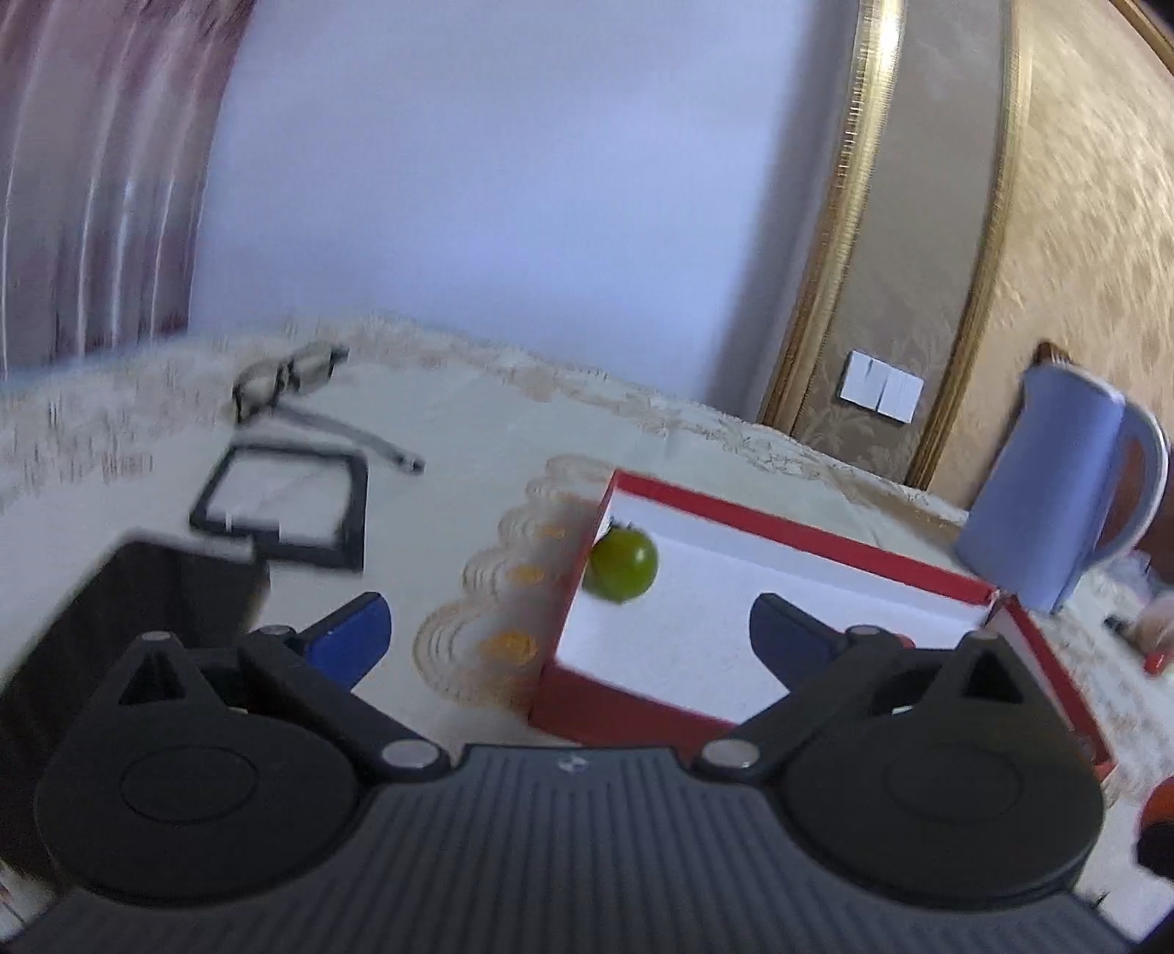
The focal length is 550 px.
Prompt: How far should the jaws open to grab the green tomato in inches?
Response: approximately 1.3 in

